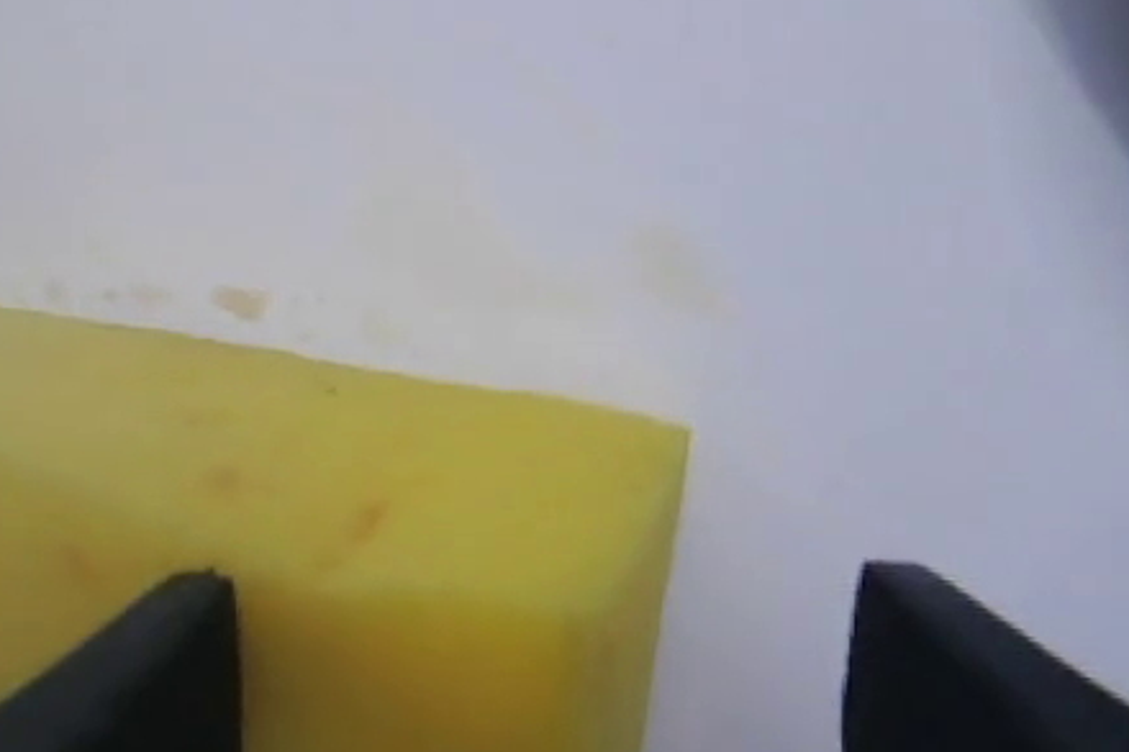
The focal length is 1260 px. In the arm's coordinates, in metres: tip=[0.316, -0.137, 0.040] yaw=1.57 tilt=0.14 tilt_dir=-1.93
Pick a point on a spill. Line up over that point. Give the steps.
Spill: at (242, 301)
Where the gripper would land: (549, 711)
Error right in the image ~ -0.052 m
Error up in the image ~ 0.022 m
Image right, in the arm's axes = (cos(yaw), sin(yaw)) = (cos(1.57), sin(1.57)) = (0.001, 1.000)
Image up, in the arm's axes = (-sin(yaw), cos(yaw)) = (-1.000, 0.001)
Move = error right * image right + error up * image up = -0.052 * (0.001, 1.000) + 0.022 * (-1.000, 0.001) = (-0.022, -0.052) m
New position = tip + move = (0.316, -0.137) + (-0.022, -0.052) = (0.294, -0.189) m
Distance to move = sqrt((-0.022)**2 + (-0.052)**2) = 0.056 m
Already lined up (within 0.02 m)? 0.056 >= 0.02, so no
